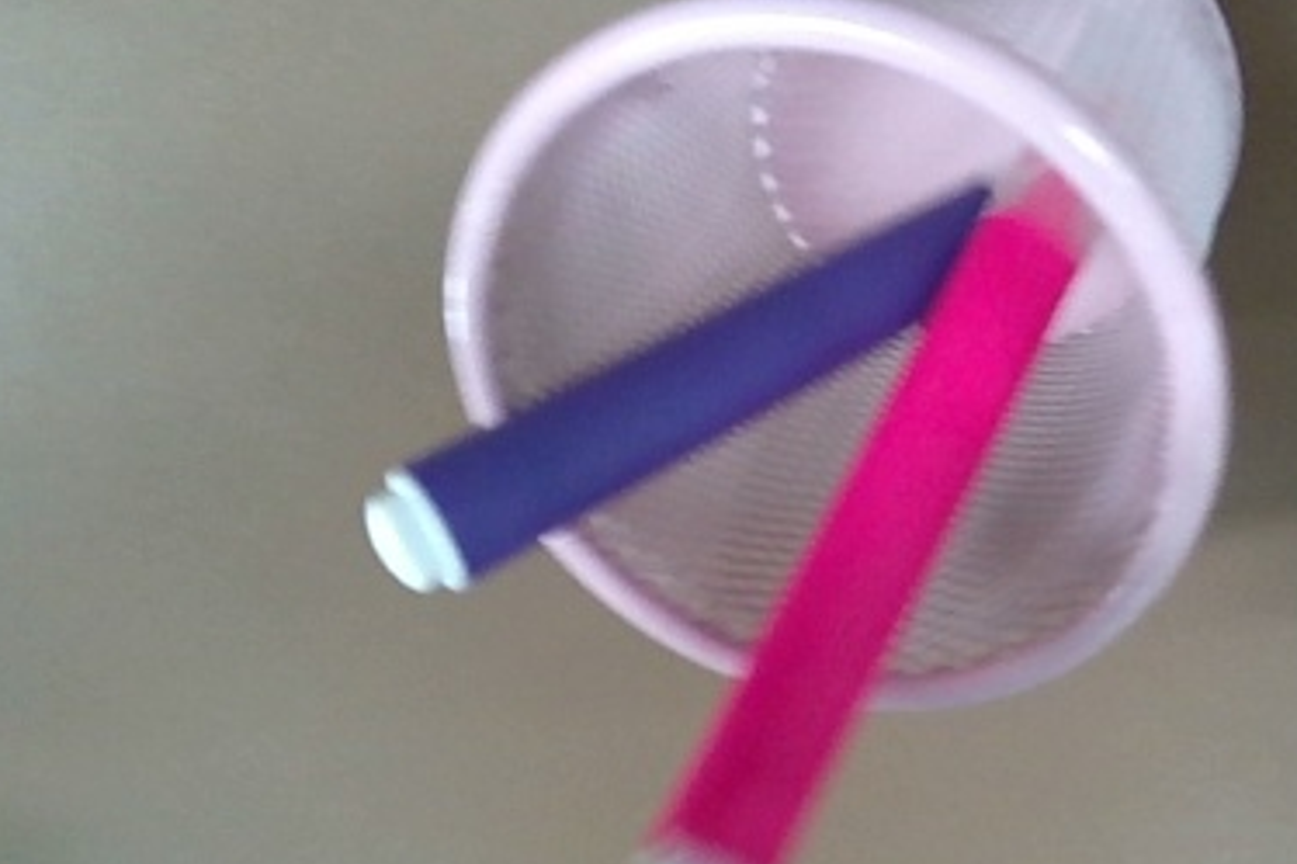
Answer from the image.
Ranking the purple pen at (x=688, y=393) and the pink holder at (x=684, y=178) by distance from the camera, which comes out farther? Probably the pink holder.
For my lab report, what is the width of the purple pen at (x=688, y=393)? I'd put it at 1.2 centimetres.
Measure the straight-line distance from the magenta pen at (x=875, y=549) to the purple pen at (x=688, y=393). About 2.6 centimetres apart.
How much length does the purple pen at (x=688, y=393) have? close to 7.2 centimetres
